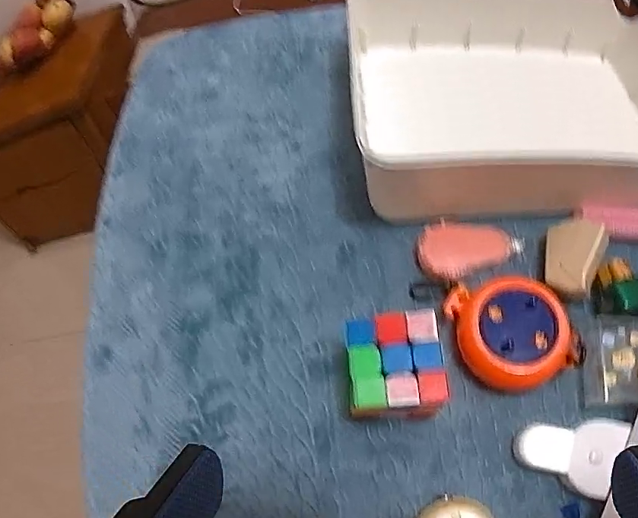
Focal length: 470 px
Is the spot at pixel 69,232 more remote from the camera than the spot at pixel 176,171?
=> yes
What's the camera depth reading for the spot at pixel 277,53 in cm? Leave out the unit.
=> 43.4
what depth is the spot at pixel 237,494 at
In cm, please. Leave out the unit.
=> 25.3
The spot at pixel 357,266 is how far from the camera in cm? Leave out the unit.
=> 31.6
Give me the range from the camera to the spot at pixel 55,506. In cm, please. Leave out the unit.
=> 85.7
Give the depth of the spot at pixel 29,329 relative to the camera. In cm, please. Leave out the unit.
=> 107.6
